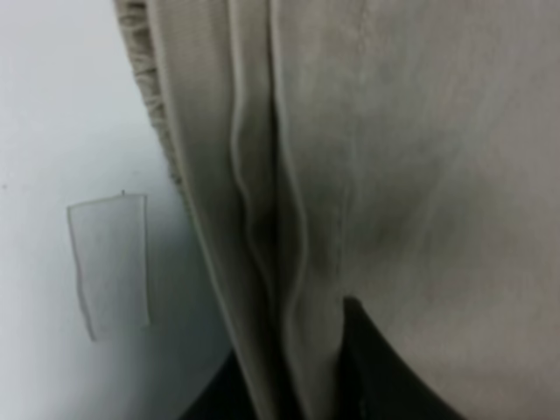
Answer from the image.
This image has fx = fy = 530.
Could you work out the distance between the surface at <73, 361> and the surface at <71, 331> (millimetres)?
Answer:
6 mm.
How far into the scene is the surface at <81, 230>, counting from the camera (millimetres)?
Answer:
106 mm.
How far is the surface at <73, 361> from where the picture was taken (millimetres)?
Answer:
103 mm.
